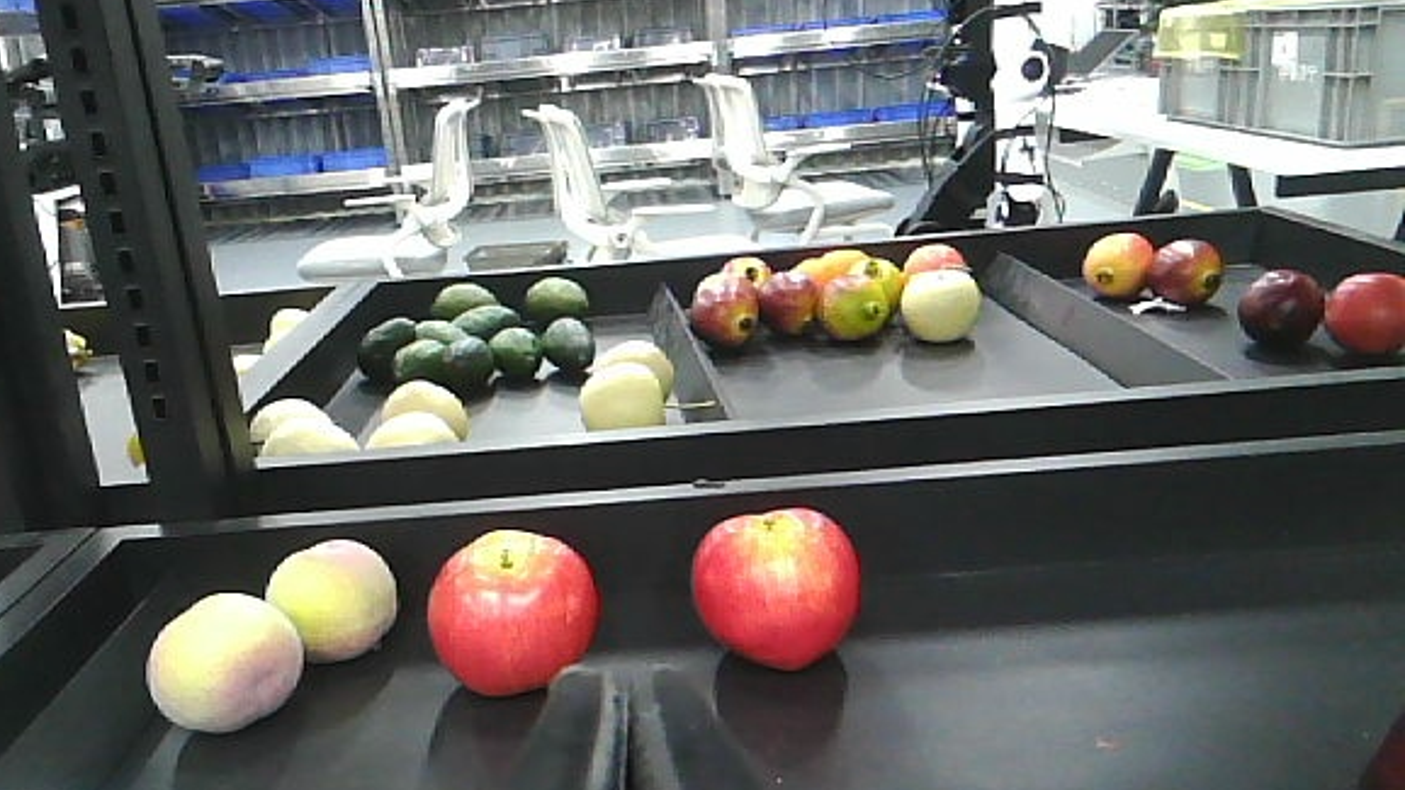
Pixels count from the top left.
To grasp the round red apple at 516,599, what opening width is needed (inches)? ~3.9 in
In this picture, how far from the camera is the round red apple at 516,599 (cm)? ~67.1 cm
